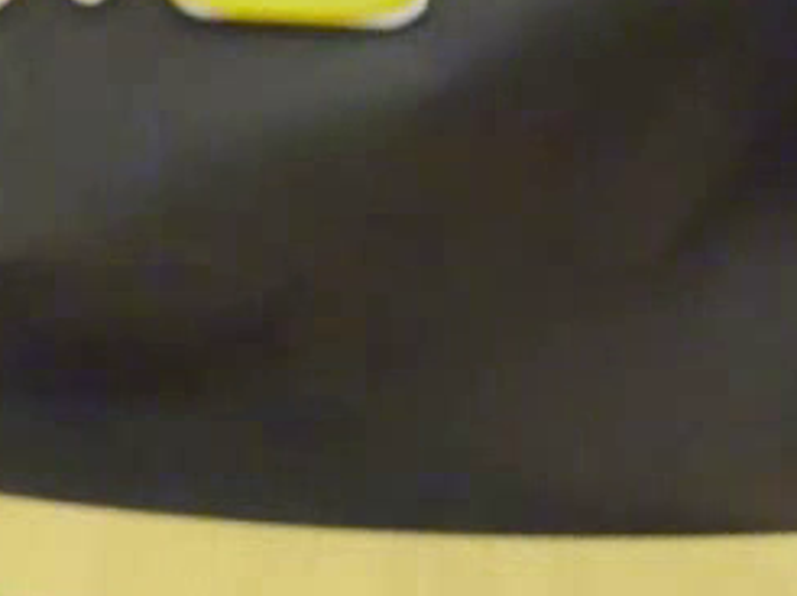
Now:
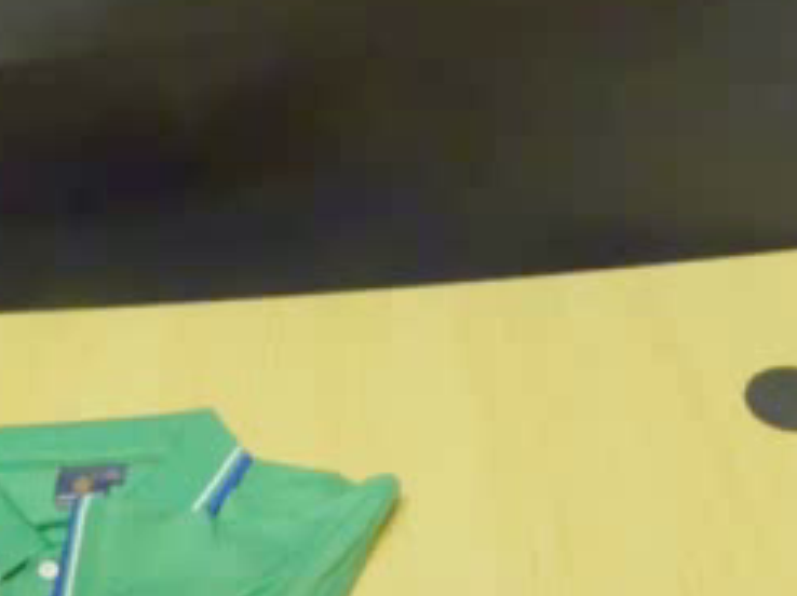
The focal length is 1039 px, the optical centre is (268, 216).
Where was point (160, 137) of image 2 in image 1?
[127, 349]
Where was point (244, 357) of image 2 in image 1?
[173, 571]
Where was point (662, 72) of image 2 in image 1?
[617, 353]
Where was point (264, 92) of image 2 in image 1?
[232, 323]
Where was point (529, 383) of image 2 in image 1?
out of view
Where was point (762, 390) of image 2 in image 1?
out of view
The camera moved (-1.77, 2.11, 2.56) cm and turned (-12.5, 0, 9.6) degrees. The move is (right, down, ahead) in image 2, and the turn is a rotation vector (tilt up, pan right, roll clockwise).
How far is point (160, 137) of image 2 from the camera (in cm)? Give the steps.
Same point in image 1: (127, 349)
Lens distortion: too large to triangulate
Depth ≈ 61.6 cm
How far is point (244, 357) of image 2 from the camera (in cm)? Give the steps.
Same point in image 1: (173, 571)
Lens distortion: too large to triangulate
Depth ≈ 58.5 cm
